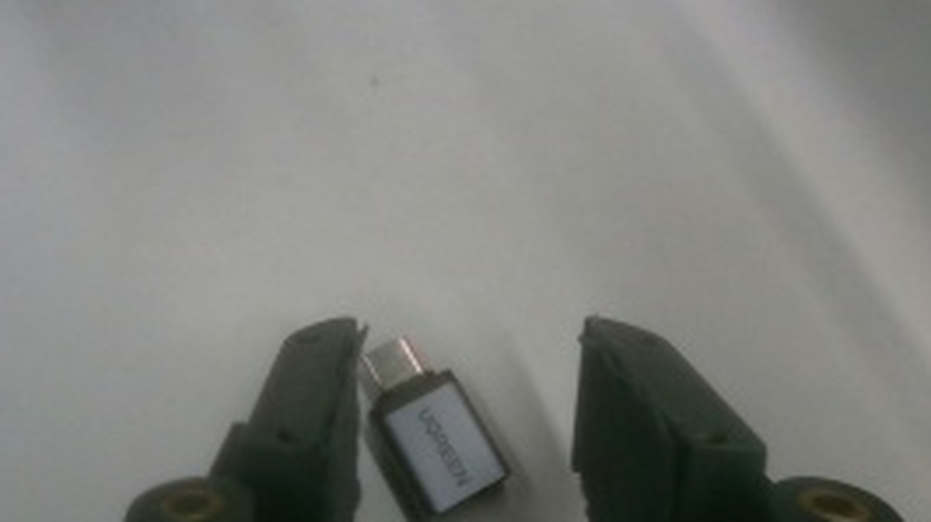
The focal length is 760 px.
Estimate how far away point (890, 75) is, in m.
0.146
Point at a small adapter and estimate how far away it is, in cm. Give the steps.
Pixel: (442, 460)
Edges: (381, 446), (467, 399)
Size in the image = √((467 − 381)² + (446 − 399)²) = 98 px
Real size ≈ 1.4 cm
Distance = focal length × real size / size in the image = 760 × 1.4 / 98 = 10.9 cm
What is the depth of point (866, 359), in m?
0.127
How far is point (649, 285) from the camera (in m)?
0.129
